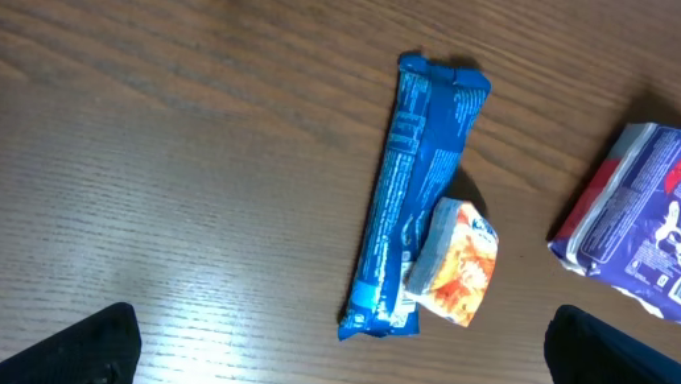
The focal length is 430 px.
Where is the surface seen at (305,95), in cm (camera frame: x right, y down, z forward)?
(-2.2, -6.1, 26.9)

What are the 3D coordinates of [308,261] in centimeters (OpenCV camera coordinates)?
(-2.2, 4.8, 29.9)

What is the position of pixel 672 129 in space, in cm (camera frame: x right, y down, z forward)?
(24.6, -4.6, 31.4)

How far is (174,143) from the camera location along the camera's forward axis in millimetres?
255

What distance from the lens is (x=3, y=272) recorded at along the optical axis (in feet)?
0.81

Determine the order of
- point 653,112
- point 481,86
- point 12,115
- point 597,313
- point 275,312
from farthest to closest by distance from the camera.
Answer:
point 597,313
point 653,112
point 275,312
point 481,86
point 12,115

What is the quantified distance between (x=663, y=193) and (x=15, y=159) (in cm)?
42.5

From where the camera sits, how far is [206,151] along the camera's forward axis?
0.26 metres

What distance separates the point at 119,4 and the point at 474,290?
27.5cm

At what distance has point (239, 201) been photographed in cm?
27.5

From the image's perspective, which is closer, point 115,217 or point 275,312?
point 115,217

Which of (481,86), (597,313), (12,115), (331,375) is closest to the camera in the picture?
(12,115)

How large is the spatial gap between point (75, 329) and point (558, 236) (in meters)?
0.35

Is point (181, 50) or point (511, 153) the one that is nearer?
point (181, 50)

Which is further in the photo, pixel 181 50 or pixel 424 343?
pixel 424 343

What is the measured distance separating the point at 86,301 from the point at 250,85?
0.17 m

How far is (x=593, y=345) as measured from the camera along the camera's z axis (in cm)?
7.9

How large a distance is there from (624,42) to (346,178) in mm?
244

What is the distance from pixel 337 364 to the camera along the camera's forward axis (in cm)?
32.8

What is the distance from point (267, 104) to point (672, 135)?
0.29 metres

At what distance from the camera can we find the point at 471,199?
323 mm

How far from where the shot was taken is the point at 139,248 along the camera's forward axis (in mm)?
266

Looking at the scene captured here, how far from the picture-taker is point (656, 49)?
1.099ft
